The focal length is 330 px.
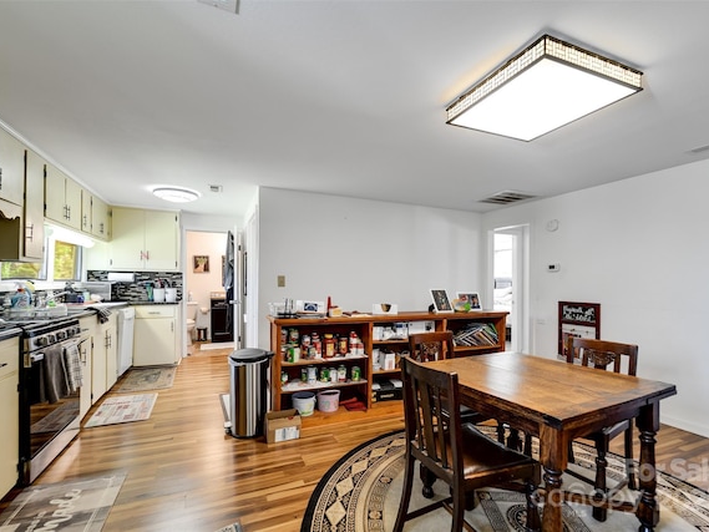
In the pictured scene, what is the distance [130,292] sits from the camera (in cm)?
482

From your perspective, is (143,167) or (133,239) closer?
(143,167)

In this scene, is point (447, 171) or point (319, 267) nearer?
point (447, 171)

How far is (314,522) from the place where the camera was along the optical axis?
5.68ft

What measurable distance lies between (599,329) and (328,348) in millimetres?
2831

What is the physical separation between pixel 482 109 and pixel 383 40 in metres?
0.70

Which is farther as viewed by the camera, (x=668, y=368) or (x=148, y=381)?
(x=148, y=381)

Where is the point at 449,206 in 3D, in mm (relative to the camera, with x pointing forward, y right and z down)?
(4469, 1277, -808)

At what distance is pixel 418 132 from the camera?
2.27 metres

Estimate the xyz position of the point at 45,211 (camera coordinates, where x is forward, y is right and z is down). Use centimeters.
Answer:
(276, -260, -46)

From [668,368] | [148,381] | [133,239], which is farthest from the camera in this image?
[133,239]

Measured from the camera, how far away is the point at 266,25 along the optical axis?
1326 millimetres

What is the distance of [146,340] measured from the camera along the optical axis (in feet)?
14.9

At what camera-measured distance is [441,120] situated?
2086 mm

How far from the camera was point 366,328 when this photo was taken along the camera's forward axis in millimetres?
3286

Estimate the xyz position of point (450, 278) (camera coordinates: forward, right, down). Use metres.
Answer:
(4.57, 1.32, 0.17)

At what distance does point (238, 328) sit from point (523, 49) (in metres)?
4.81

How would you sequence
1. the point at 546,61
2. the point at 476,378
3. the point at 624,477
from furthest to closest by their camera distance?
the point at 624,477
the point at 476,378
the point at 546,61

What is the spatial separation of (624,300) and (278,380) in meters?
3.42

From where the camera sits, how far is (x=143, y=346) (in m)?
4.54

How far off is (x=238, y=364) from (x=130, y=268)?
10.1ft

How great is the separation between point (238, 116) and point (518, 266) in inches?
174

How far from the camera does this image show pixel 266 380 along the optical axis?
2.78m
